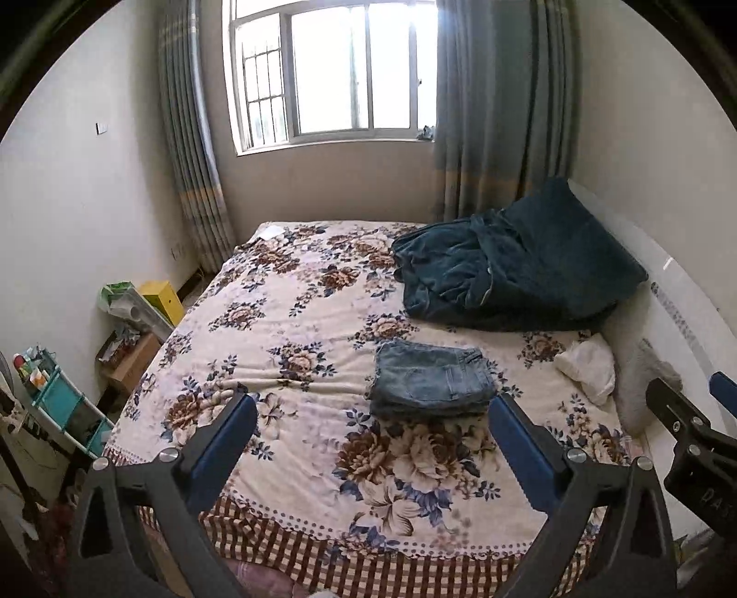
### Locate the blue denim pants with one point.
<431, 378>

### distance camera the spot at pixel <155, 382>
Report lengths in m. Just the number.
0.819

### Where in the image do you see a white cloth, and how far from the camera (in m)?
<587, 366>, 0.779 m

### how far apart the floral bedspread @ <295, 322> and the spot at pixel <410, 80>
Report lengths in m. Just the number.
1.650

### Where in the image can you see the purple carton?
Not visible.

### How far from the camera would you say the spot at pixel <482, 188> is (m)? Just the number.
1.557

